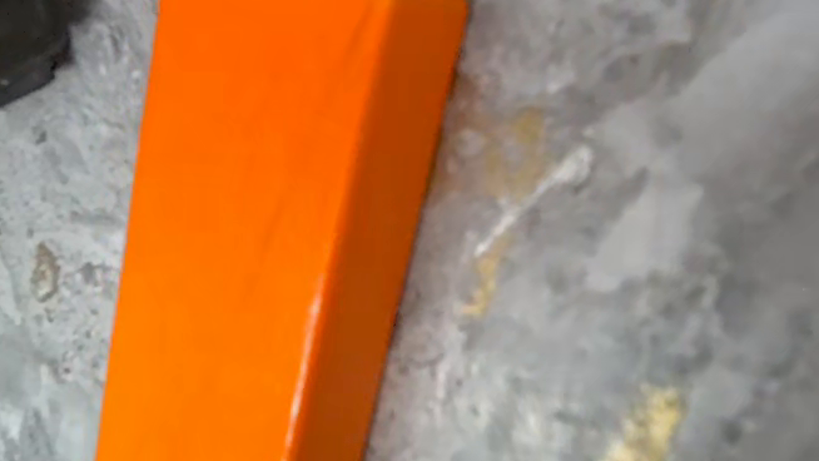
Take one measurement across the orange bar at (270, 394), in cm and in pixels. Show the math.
True size ≈ 2.9 cm
Edges: (111, 358), (370, 417)
Apparent size = √((370 − 111)² + (417 − 358)²) = 266 px
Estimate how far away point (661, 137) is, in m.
0.07
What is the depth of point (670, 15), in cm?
6.8
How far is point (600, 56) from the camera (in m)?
0.07
